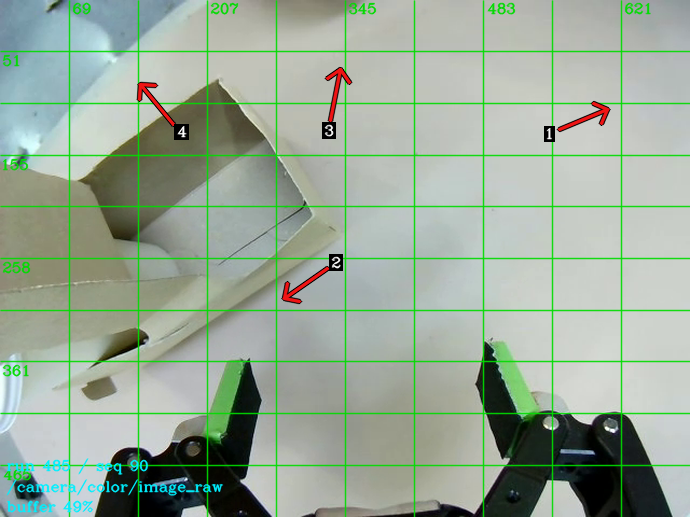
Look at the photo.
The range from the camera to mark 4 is 27.7 cm.
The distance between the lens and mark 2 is 24.9 cm.
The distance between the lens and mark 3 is 25.2 cm.
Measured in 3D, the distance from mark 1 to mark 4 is 36.9 cm.
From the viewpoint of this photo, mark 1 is 22.2 cm away.
